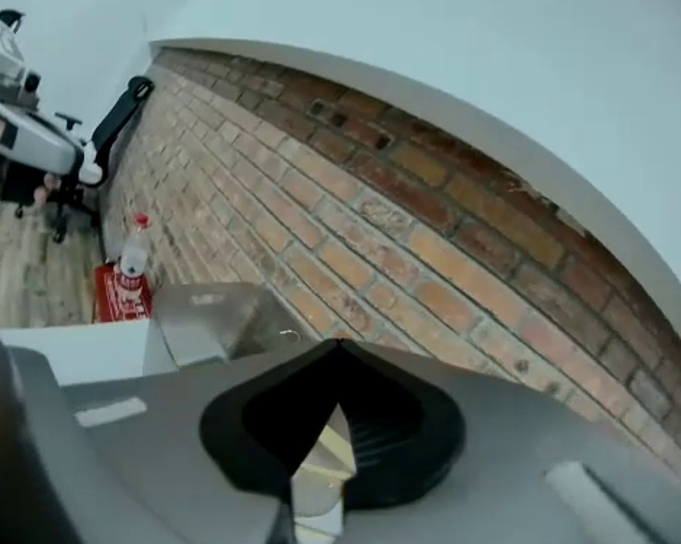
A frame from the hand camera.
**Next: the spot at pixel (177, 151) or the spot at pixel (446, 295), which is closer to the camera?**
the spot at pixel (446, 295)

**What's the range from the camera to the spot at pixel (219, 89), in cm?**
56.5cm

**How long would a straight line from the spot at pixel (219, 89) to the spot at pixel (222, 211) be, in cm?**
50.2cm

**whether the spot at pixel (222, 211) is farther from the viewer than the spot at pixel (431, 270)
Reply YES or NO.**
YES

